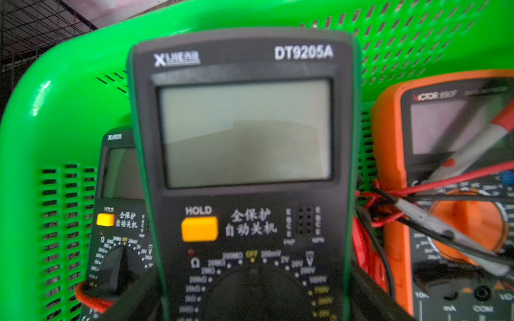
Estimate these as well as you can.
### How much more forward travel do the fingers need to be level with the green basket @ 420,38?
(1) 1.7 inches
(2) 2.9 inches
(2)

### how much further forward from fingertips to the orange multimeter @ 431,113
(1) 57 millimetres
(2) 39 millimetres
(1)

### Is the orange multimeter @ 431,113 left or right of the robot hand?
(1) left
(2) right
(2)

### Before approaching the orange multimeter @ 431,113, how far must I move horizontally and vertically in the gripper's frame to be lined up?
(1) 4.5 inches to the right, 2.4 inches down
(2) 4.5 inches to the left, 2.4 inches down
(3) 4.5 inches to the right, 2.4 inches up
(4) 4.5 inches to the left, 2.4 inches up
(3)

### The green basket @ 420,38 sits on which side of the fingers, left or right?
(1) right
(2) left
(1)

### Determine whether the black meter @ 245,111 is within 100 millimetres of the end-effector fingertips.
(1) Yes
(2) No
(1)

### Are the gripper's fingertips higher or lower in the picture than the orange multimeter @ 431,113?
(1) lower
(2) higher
(1)

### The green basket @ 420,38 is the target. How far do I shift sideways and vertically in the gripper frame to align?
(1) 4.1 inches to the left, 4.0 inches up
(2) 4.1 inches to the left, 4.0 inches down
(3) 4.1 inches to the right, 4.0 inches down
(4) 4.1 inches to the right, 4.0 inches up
(4)

